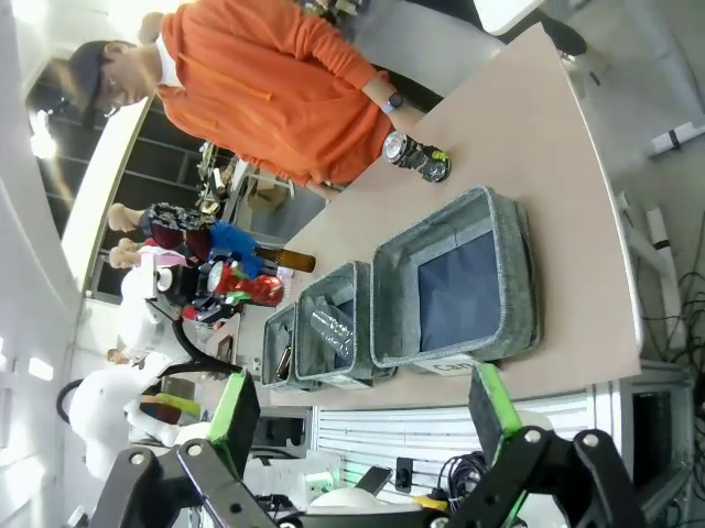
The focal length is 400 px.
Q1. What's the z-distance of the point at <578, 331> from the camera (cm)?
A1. Approximately 42.5 centimetres

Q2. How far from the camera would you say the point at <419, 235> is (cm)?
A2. Approximately 65.8 centimetres

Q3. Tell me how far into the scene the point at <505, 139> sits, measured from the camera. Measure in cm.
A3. Approximately 59.7 centimetres

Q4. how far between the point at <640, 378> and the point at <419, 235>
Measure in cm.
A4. Approximately 45.5 centimetres

